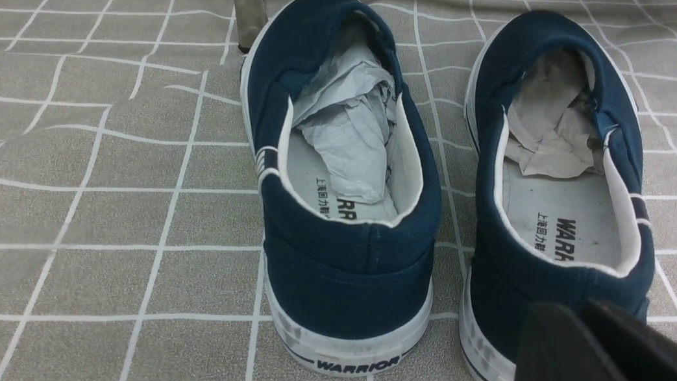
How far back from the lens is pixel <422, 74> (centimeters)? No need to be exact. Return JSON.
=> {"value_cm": 39}
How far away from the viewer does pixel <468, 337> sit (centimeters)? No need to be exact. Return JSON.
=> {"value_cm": 23}
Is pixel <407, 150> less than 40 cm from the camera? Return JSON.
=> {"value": true}
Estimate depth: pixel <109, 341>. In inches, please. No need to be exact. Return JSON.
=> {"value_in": 9}
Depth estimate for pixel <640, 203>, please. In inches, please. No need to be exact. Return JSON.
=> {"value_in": 8}
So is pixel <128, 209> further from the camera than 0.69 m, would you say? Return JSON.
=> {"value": false}
